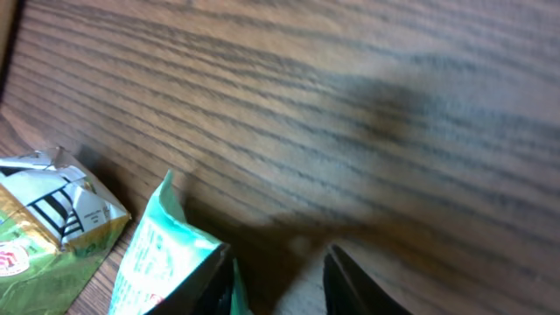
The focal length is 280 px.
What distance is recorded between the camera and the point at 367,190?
0.110 meters

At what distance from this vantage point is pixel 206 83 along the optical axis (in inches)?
5.12

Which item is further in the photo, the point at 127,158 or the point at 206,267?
the point at 127,158

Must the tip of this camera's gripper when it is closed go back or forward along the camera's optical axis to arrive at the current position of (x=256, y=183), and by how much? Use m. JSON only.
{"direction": "forward", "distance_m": 0.030}

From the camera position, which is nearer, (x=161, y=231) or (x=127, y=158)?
(x=161, y=231)

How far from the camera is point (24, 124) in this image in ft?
0.566

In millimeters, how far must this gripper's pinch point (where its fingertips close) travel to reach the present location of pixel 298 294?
37

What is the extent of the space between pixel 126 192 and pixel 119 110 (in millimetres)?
43

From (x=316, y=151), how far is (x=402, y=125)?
3.4 cm

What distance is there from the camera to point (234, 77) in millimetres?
125

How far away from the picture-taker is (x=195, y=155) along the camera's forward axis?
134 millimetres

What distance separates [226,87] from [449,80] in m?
0.088

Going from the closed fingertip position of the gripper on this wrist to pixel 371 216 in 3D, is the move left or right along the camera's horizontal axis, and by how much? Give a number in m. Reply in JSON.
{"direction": "right", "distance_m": 0.037}

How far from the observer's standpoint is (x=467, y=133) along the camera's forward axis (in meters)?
0.098

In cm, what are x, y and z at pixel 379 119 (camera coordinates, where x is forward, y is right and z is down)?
(10.7, 3.8, -1.4)

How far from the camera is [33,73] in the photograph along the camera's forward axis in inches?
6.59

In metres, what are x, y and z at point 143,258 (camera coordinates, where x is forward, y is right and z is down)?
(0.115, -0.055, 0.042)

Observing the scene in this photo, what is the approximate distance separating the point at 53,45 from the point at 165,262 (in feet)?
0.473

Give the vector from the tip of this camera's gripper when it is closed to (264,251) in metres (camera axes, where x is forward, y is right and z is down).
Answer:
(0.030, -0.005, 0.007)

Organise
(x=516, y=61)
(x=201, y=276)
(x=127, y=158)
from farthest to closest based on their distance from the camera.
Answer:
(x=127, y=158) > (x=516, y=61) > (x=201, y=276)

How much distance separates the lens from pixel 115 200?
13.9 cm

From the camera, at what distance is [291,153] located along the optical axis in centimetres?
11.9

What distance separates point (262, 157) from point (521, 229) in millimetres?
96

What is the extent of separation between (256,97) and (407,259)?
0.088 metres

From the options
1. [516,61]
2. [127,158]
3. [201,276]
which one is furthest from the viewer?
[127,158]

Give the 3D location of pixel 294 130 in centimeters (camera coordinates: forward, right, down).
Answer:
(11.8, 0.7, -1.1)
